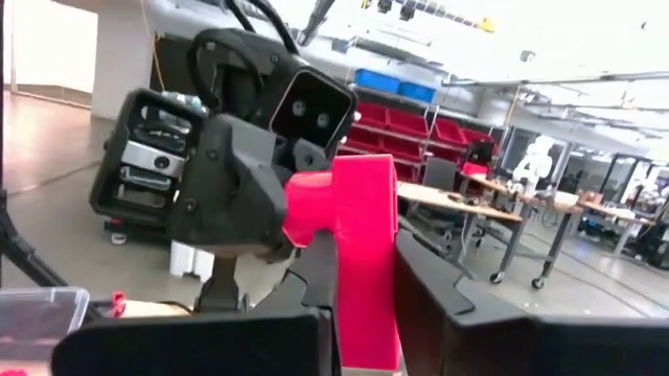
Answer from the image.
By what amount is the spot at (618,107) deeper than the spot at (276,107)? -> Approximately 4.78 m.
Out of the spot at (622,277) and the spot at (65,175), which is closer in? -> Pretty sure it's the spot at (65,175).
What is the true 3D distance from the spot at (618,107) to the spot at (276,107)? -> They're about 6.49 m apart.
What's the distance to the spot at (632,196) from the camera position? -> The spot at (632,196) sits about 5.01 m away.
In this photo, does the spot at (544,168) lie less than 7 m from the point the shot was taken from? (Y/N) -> Y
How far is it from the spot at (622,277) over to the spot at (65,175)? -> approx 7.12 m
